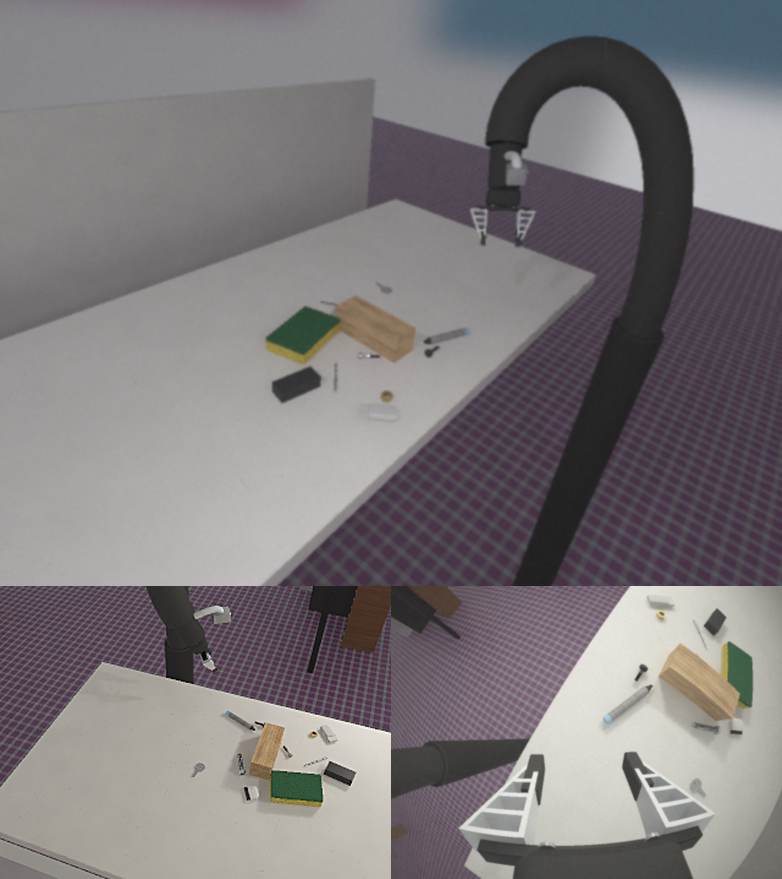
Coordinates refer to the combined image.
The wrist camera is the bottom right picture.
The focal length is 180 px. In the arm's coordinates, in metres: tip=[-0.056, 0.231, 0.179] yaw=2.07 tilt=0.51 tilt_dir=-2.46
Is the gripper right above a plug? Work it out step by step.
Plug: at (736, 726)
Spot straight below the gripper: (585, 747)
Offset right in the image ≈ 0.282 m
Offset up in the image ≈ 0.028 m
Image right, in the arm's axes = (cos(yaw), sin(yaw)) = (cos(2.07), sin(2.07)) = (-0.479, 0.878)
Image up, in the arm's axes = (-sin(yaw), cos(yaw)) = (-0.878, -0.479)
Move = offset right × image right + offset up × image up = 0.282 × (-0.479, 0.878) + 0.028 × (-0.878, -0.479) = (-0.160, 0.234) m
New position = tip + move = (-0.056, 0.231) + (-0.160, 0.234) = (-0.216, 0.465) m
Distance to move = √((-0.160)² + 0.234²) = 0.283 m
Lined up (within 0.02 m)? 0.283 ≥ 0.02, so no
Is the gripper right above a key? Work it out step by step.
Key: at (697, 786)
Spot straight below the gripper: (585, 747)
Offset right in the image ≈ 0.192 m
Offset up in the image ≈ -0.073 m
Image right, in the arm's axes = (cos(yaw), sin(yaw)) = (cos(2.07), sin(2.07)) = (-0.479, 0.878)
Image up, in the arm's axes = (-sin(yaw), cos(yaw)) = (-0.878, -0.479)
Move = offset right × image right + offset up × image up = 0.192 × (-0.479, 0.878) + (-0.073) × (-0.878, -0.479) = (-0.028, 0.204) m
New position = tip + move = (-0.056, 0.231) + (-0.028, 0.204) = (-0.084, 0.435) m
Distance to move = √((-0.028)² + 0.204²) = 0.206 m
Lined up (within 0.02 m)? 0.206 ≥ 0.02, so no
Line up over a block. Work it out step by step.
Block: at (700, 683)
Spot straight below the gripper: (585, 747)
Offset right in the image ≈ 0.169 m
Offset up in the image ≈ 0.087 m
Image right, in the arm's axes = (cos(yaw), sin(yaw)) = (cos(2.07), sin(2.07)) = (-0.479, 0.878)
Image up, in the arm's axes = (-sin(yaw), cos(yaw)) = (-0.878, -0.479)
Move = offset right × image right + offset up × image up = 0.169 × (-0.479, 0.878) + 0.087 × (-0.878, -0.479) = (-0.157, 0.107) m
New position = tip + move = (-0.056, 0.231) + (-0.157, 0.107) = (-0.213, 0.338) m
Distance to move = √((-0.157)² + 0.107²) = 0.190 m
Lined up before moving (within 0.02 m)? 0.190 ≥ 0.02, so no
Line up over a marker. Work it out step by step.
Marker: at (627, 704)
Spot straight below the gripper: (585, 747)
Offset right in the image ≈ 0.062 m
Offset up in the image ≈ 0.061 m
Image right, in the arm's axes = (cos(yaw), sin(yaw)) = (cos(2.07), sin(2.07)) = (-0.479, 0.878)
Image up, in the arm's axes = (-sin(yaw), cos(yaw)) = (-0.878, -0.479)
Move = offset right × image right + offset up × image up = 0.062 × (-0.479, 0.878) + 0.061 × (-0.878, -0.479) = (-0.083, 0.025) m
New position = tip + move = (-0.056, 0.231) + (-0.083, 0.025) = (-0.139, 0.256) m
Distance to move = √((-0.083)² + 0.025²) = 0.087 m
Lined up before moving (within 0.02 m)? 0.087 ≥ 0.02, so no
